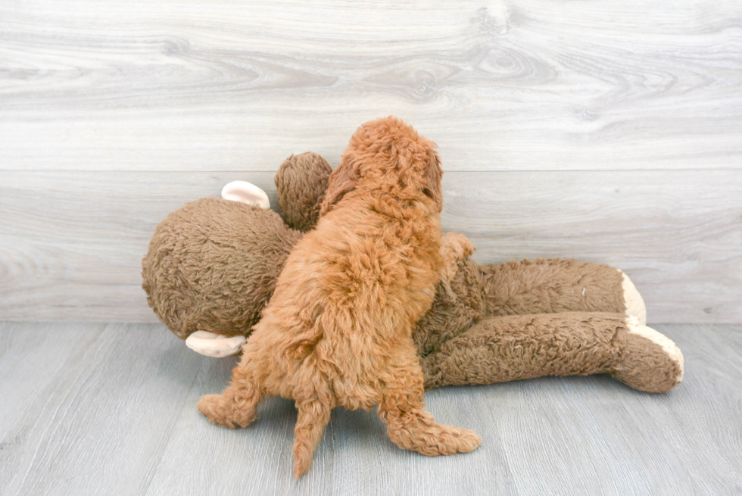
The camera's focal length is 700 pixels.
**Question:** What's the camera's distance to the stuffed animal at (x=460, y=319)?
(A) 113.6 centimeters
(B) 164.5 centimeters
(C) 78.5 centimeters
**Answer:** (C)

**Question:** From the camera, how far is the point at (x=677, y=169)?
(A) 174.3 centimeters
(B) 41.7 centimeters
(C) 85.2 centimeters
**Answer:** (C)

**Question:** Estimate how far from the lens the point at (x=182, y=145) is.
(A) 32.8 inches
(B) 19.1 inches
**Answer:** (A)

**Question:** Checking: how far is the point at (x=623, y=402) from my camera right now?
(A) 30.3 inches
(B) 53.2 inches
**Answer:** (A)

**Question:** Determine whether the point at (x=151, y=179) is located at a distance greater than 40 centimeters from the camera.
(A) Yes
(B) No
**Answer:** (A)

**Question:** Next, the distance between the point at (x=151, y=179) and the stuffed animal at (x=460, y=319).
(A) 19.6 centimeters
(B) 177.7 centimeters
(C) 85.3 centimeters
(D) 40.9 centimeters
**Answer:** (D)

